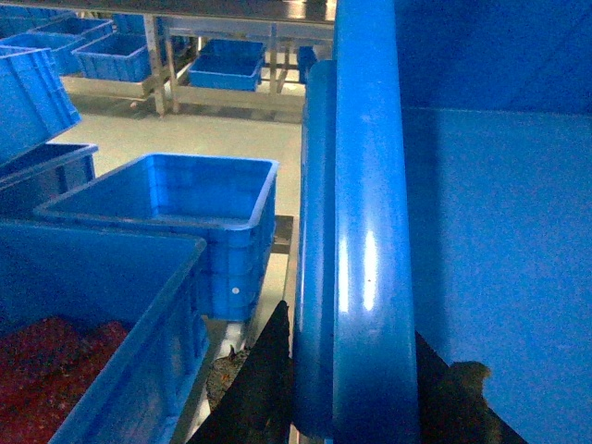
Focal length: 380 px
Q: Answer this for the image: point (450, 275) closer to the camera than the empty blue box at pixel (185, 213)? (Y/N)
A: Y
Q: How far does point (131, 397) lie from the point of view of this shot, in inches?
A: Point (131, 397) sits about 12.1 inches away.
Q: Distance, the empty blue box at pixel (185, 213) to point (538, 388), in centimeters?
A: approx 85.3 centimeters
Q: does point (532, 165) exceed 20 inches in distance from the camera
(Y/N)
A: N
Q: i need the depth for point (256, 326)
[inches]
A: It's 26.5 inches away.
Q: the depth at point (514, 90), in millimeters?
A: Point (514, 90) sits about 272 millimeters away.
